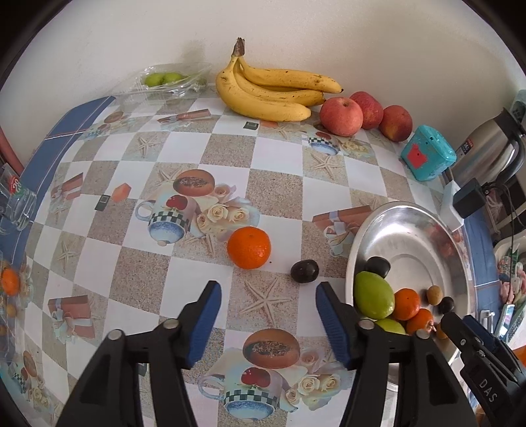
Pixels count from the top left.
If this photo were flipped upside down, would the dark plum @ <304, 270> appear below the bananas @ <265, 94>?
no
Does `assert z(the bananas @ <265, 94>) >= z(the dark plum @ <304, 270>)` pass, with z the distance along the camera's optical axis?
yes
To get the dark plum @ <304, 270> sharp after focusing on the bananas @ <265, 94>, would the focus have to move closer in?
yes
